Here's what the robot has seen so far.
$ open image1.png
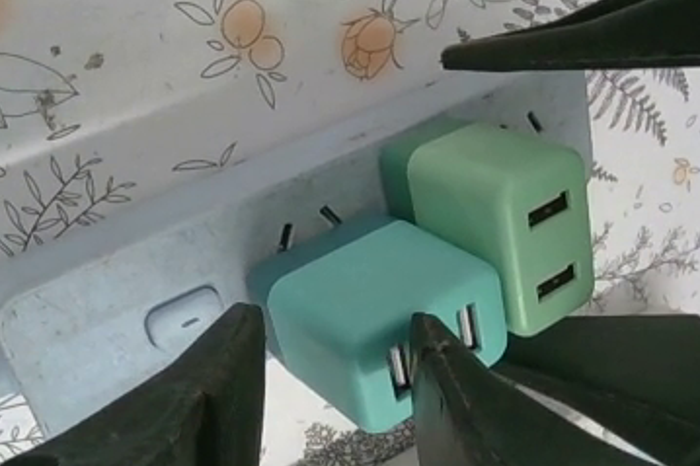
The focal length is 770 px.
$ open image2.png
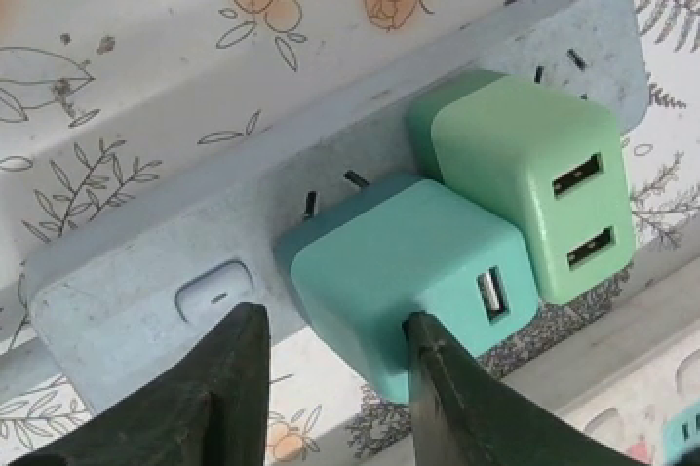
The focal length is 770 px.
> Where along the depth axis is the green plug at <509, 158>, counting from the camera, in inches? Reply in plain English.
About 5.9 inches from the camera.
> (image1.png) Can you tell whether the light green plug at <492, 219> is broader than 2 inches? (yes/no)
No.
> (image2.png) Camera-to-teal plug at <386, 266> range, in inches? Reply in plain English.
Roughly 6.1 inches from the viewpoint.
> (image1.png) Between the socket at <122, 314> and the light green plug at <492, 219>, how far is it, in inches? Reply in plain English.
Approximately 3.3 inches.
